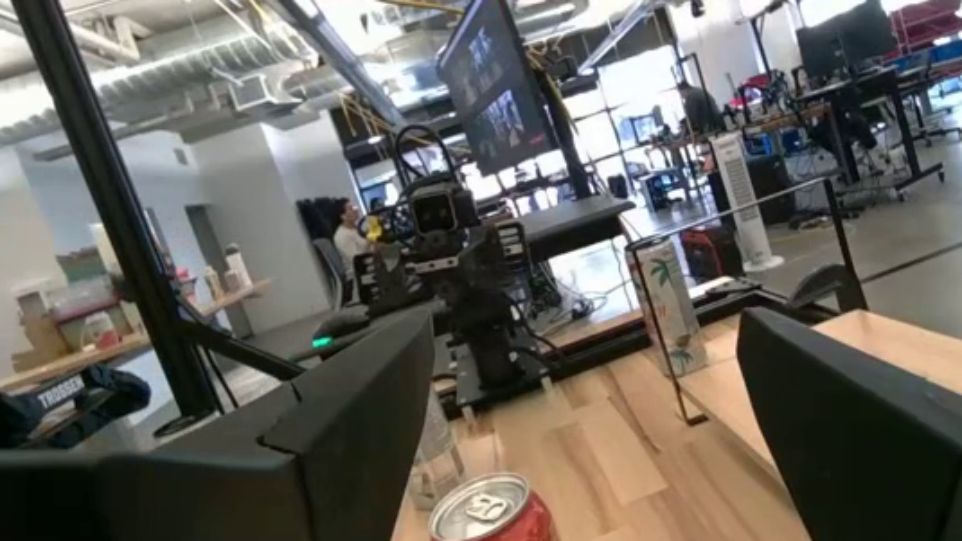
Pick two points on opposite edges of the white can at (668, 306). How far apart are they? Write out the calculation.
Real size ≈ 5.2 cm
Edges: (644, 314), (688, 301)
Size in the image = √((688 − 644)² + (314 − 301)²) = 46 px
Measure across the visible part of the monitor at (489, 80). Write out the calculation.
Real size ≈ 35.3 cm
Edges: (464, 14), (520, 160)
Size in the image = √((520 − 464)² + (160 − 14)²) = 156 px
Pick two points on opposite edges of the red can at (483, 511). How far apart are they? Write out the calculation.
Real size ≈ 6.0 cm
Edges: (434, 511), (549, 511)
Size in the image = 549 − 434 = 115 px
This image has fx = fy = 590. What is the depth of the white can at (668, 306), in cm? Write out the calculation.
Depth = focal length × real size ÷ size in the image = 590 × 5.2 ÷ 46 = 66.7 cm
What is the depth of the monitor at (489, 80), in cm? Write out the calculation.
Depth = focal length × real size ÷ size in the image = 590 × 35.3 ÷ 156 = 133.5 cm
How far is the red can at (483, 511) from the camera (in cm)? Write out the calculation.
Depth = focal length × real size ÷ size in the image = 590 × 6.0 ÷ 115 = 30.8 cm
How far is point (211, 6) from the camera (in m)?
3.856
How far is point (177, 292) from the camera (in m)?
0.698
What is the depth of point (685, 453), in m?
0.506
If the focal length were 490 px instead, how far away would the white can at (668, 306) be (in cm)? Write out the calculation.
Depth = focal length × real size ÷ size in the image = 490 × 5.2 ÷ 46 = 55.4 cm
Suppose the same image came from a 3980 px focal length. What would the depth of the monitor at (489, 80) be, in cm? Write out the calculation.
Depth = focal length × real size ÷ size in the image = 3980 × 35.3 ÷ 156 = 900.6 cm
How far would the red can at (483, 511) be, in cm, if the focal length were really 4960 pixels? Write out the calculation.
Depth = focal length × real size ÷ size in the image = 4960 × 6.0 ÷ 115 = 258.8 cm
